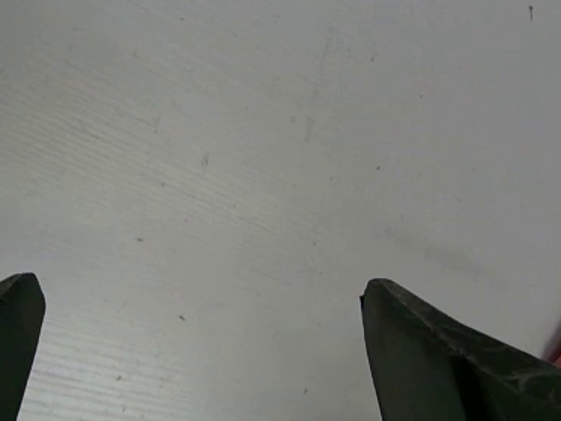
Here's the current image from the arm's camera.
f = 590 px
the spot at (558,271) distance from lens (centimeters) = 46
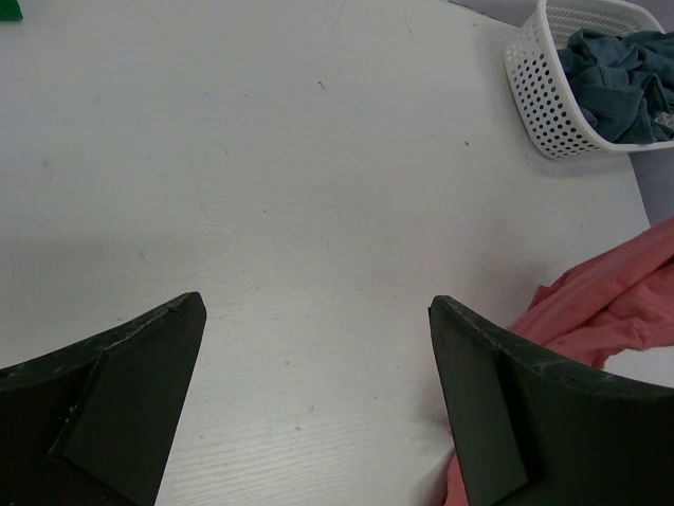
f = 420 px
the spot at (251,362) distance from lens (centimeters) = 35
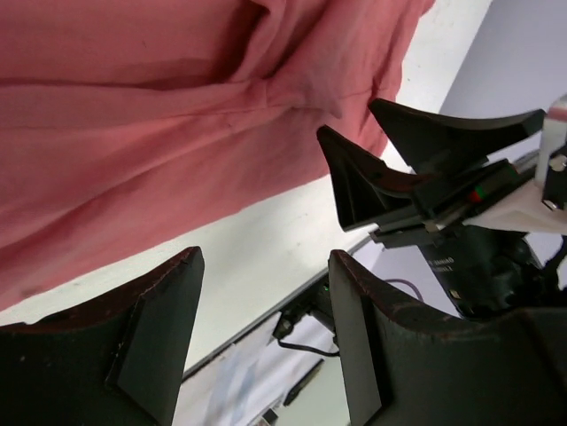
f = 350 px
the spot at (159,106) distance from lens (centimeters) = 16
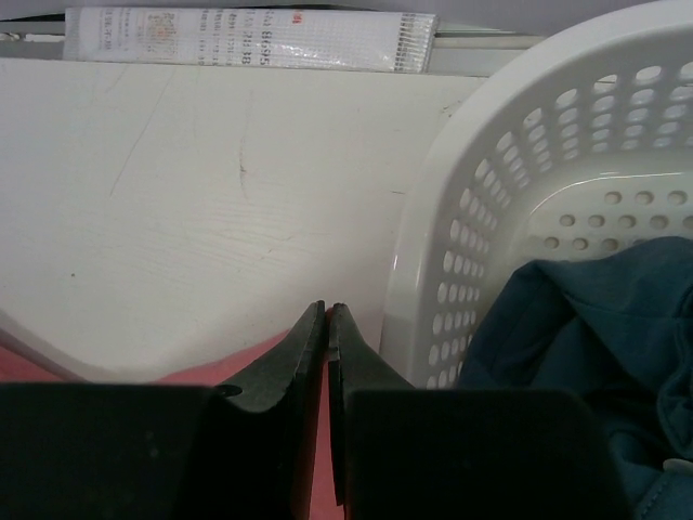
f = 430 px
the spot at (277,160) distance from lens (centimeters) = 26
